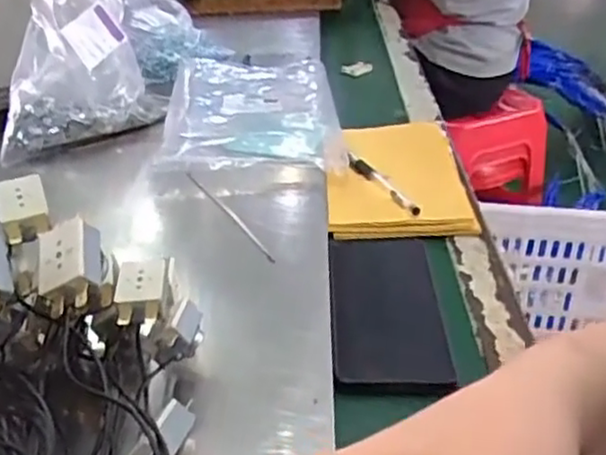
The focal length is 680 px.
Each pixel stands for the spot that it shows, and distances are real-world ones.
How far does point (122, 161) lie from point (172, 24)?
0.28 metres

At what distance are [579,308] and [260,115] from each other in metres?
0.58

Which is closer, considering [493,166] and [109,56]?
[109,56]

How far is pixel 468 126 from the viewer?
154.2cm

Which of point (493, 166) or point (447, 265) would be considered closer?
point (447, 265)

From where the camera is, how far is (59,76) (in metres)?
0.71

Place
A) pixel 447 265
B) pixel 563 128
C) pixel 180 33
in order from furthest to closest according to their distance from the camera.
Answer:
pixel 563 128 → pixel 180 33 → pixel 447 265

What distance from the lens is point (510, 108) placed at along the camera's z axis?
5.392 feet

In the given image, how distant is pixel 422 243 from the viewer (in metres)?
0.60

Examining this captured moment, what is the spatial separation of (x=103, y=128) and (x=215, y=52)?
0.880ft

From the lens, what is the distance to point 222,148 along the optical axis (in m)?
0.67

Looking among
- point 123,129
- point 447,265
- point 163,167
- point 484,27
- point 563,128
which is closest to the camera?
point 447,265

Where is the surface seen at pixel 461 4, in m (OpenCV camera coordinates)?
(0.323, -0.457, 1.415)

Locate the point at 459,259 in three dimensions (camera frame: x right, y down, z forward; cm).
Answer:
(12.9, 2.7, 57.4)

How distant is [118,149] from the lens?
73.1 centimetres

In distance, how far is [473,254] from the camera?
581mm

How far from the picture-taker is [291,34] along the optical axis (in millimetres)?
1122

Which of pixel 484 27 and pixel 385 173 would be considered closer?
pixel 385 173

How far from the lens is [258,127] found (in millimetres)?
718

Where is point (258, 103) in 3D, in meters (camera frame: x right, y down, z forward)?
(-0.051, -0.141, 0.771)

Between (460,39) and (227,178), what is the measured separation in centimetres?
96.7

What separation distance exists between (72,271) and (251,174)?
33.6cm

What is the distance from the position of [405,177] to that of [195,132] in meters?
0.22
